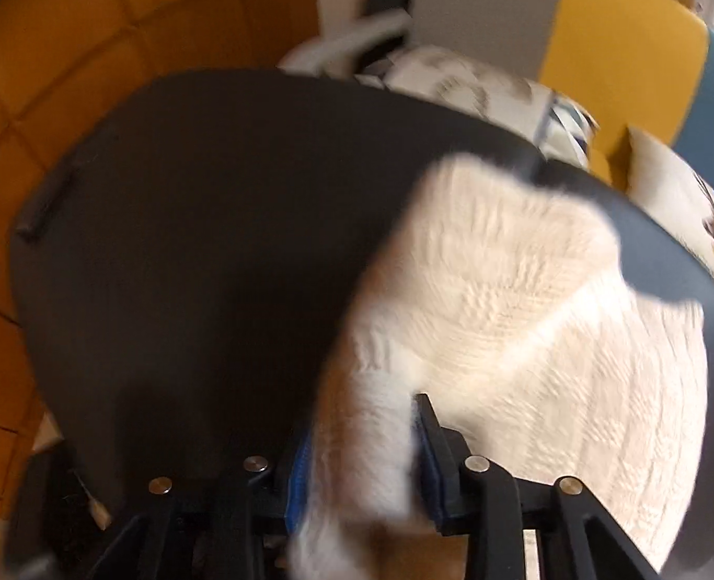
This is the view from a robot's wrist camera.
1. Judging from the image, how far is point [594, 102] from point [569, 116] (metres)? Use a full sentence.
The vector from point [594, 102] to point [569, 116] has a length of 0.174 m.
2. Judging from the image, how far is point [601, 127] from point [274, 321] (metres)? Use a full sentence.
The vector from point [601, 127] to point [274, 321] has a length of 0.854 m.
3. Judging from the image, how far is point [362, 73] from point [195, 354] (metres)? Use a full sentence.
The vector from point [362, 73] to point [195, 354] has a length of 0.653 m.
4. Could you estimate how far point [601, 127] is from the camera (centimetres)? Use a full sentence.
In this image, the depth of point [601, 127] is roughly 55.2 cm.
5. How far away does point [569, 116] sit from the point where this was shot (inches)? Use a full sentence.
From the viewpoint of this photo, point [569, 116] is 19.1 in away.
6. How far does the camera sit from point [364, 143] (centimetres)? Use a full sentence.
Point [364, 143] appears at a camera distance of 31.7 cm.
